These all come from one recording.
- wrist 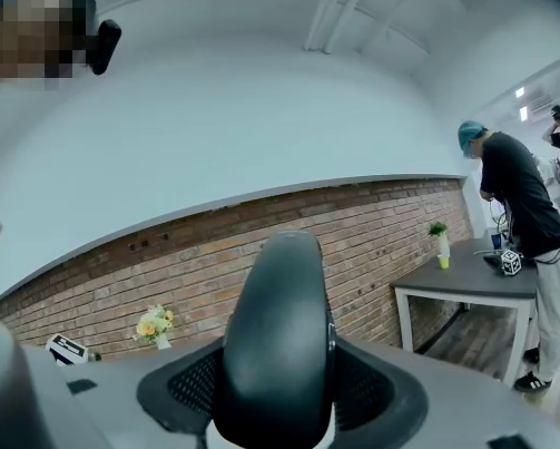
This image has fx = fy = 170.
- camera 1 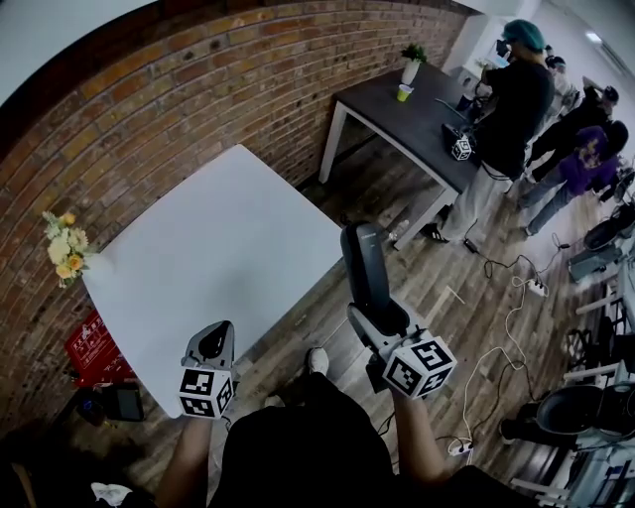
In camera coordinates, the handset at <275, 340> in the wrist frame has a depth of 0.07 m.
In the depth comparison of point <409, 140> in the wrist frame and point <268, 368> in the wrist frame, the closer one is point <268, 368> in the wrist frame.
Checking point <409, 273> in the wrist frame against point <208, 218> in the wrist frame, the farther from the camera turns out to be point <409, 273> in the wrist frame.
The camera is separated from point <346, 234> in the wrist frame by 0.92 m.
